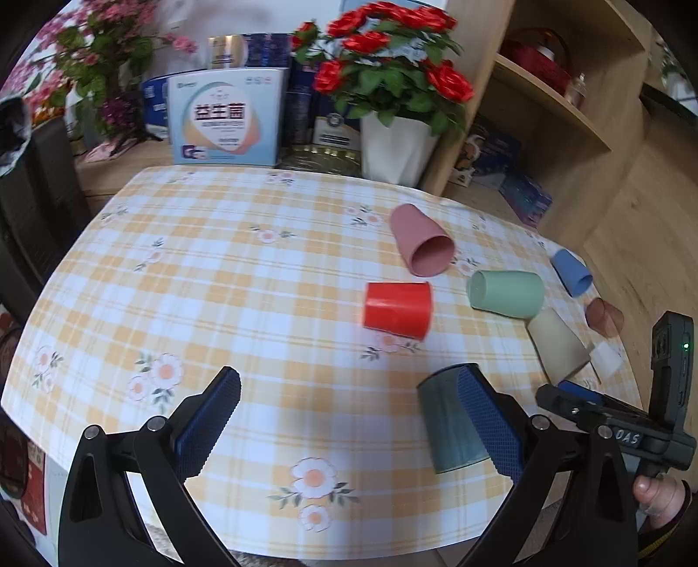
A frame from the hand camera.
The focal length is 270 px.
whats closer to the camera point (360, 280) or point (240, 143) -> Point (360, 280).
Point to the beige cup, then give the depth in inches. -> (558, 344), 10.9 in
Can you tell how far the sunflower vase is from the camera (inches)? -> No sunflower vase in this image.
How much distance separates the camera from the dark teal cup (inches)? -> 7.9 in.
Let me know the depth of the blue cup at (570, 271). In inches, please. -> 17.2 in.
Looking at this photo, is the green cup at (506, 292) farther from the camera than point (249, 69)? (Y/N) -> N.
